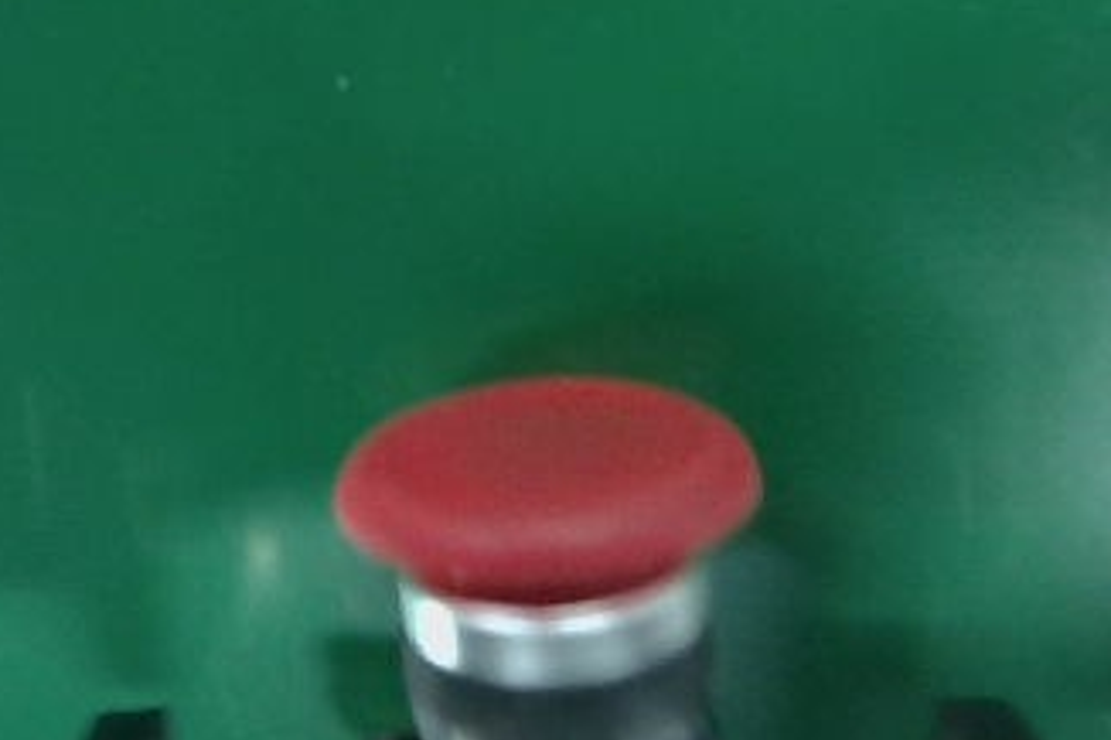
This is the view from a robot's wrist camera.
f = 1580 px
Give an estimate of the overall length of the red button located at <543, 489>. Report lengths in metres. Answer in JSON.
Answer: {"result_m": 0.039}
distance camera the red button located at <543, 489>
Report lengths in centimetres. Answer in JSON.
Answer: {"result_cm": 14.2}
